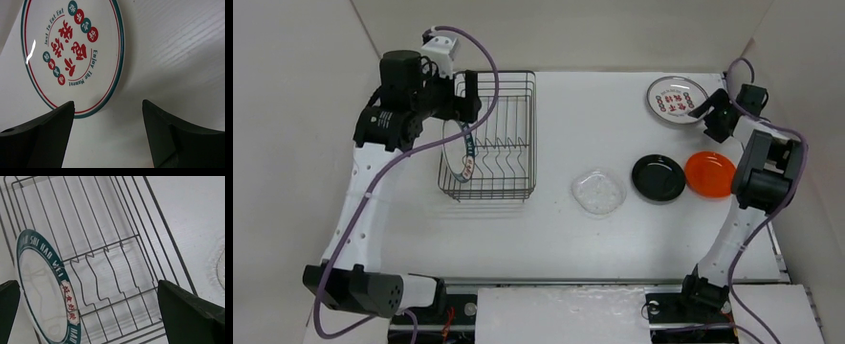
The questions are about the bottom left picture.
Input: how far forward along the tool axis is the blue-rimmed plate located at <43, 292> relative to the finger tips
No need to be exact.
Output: 16 cm.
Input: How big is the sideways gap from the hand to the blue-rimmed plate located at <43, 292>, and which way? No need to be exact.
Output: Left: 10 cm.
